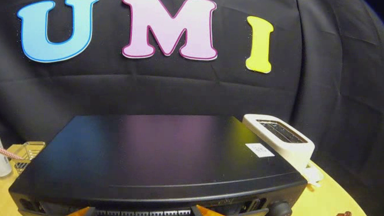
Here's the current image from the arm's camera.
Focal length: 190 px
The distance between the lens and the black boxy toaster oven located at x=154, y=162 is 18.0 cm.
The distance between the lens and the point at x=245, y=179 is 17.0 cm.
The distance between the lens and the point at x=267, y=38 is 78.4 cm.
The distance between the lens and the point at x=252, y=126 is 45.1 cm.
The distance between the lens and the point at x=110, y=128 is 25.5 cm.
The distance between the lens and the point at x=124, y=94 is 64.7 cm.
